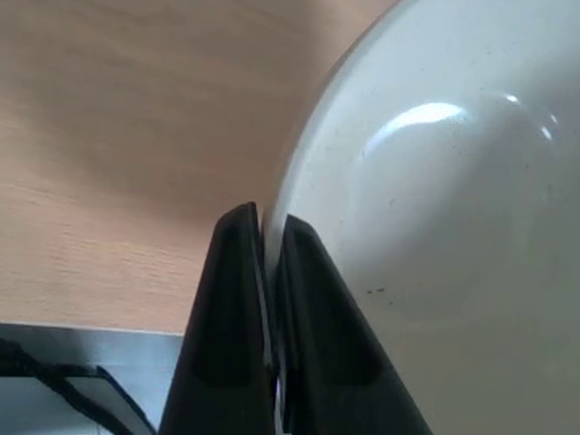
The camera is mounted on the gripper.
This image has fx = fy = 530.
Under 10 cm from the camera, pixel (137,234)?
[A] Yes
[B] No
[B] No

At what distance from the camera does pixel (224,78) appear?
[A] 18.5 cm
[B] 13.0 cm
[A] 18.5 cm

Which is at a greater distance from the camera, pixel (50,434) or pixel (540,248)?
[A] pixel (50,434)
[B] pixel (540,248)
[A] pixel (50,434)

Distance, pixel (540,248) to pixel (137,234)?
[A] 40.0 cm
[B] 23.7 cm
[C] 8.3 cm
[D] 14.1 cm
[D] 14.1 cm

